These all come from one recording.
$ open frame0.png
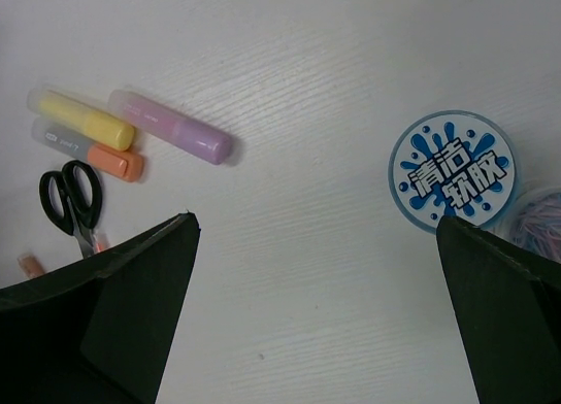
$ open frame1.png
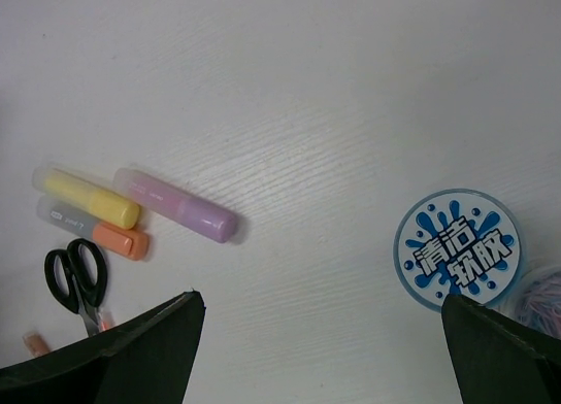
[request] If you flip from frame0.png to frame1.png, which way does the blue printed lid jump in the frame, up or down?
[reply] down
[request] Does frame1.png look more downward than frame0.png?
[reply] no
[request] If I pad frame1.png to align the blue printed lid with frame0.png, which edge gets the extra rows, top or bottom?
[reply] bottom
